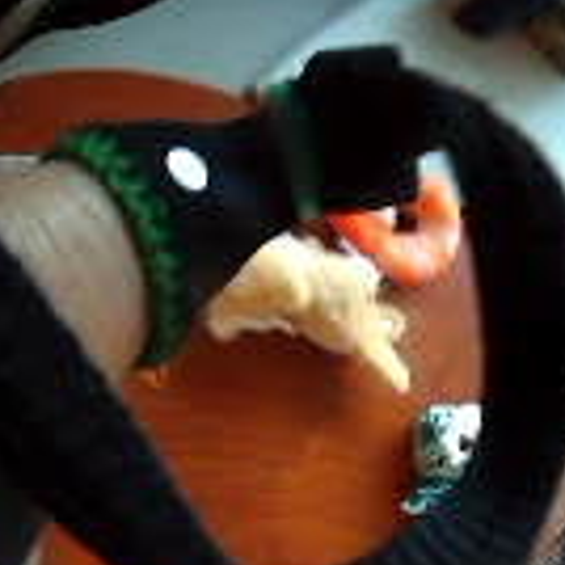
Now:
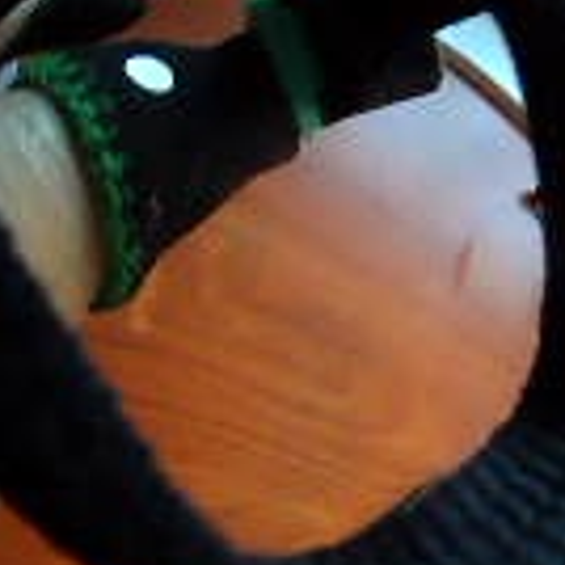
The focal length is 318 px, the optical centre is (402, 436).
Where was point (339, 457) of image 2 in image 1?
[309, 503]
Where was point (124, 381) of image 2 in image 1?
[189, 470]
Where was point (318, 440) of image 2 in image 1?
[298, 495]
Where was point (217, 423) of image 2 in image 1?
[243, 490]
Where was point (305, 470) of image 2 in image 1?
[291, 511]
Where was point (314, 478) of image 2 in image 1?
[296, 515]
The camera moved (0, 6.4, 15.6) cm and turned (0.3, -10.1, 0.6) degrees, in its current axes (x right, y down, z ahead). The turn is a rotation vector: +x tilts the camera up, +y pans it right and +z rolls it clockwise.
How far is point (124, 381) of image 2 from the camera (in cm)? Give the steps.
Match in image 1: (189, 470)
Lens distortion: too large to triangulate
Depth ~ 13.3 cm
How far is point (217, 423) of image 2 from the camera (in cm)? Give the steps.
Match in image 1: (243, 490)
Lens distortion: too large to triangulate
Depth ~ 16.1 cm
